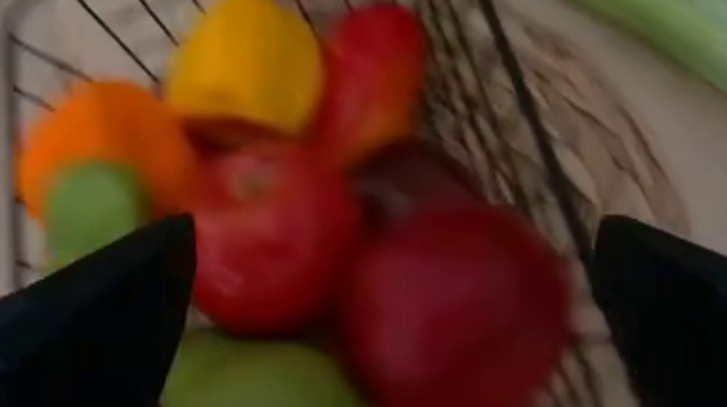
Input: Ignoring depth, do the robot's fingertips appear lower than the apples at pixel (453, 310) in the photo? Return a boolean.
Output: False
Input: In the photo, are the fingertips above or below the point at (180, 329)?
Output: Above
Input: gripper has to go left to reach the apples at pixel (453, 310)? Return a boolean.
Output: False
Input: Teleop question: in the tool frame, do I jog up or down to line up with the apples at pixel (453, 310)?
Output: down
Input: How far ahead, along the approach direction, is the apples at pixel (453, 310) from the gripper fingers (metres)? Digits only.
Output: 0.063
